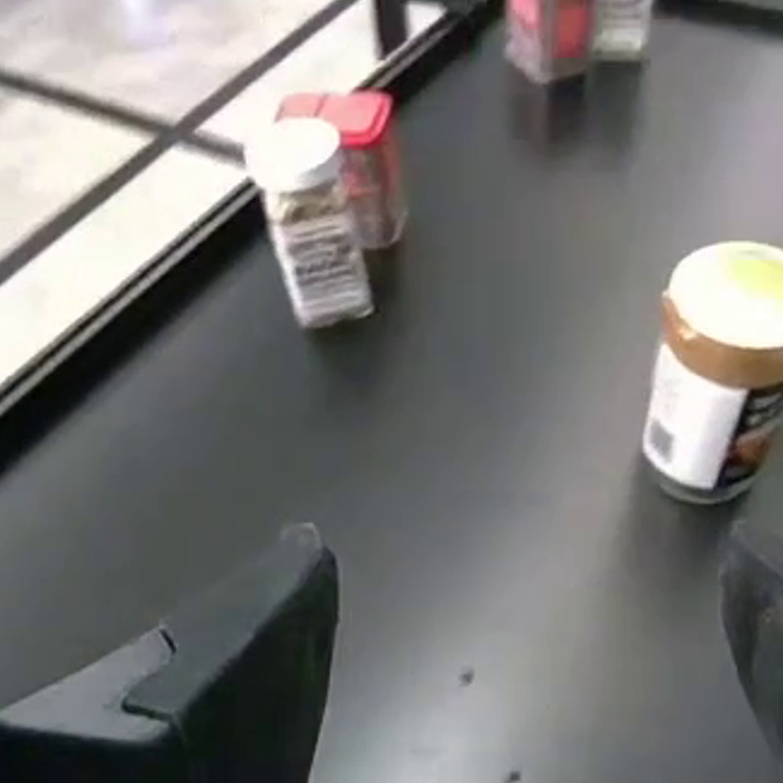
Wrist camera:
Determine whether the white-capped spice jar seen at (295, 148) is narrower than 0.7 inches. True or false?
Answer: False
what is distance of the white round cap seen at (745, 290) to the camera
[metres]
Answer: 0.317 metres
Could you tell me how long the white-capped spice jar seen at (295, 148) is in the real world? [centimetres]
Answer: 11.6 centimetres
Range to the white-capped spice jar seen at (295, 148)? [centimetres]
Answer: 40.1 centimetres
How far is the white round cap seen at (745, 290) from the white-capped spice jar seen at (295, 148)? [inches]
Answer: 9.3 inches
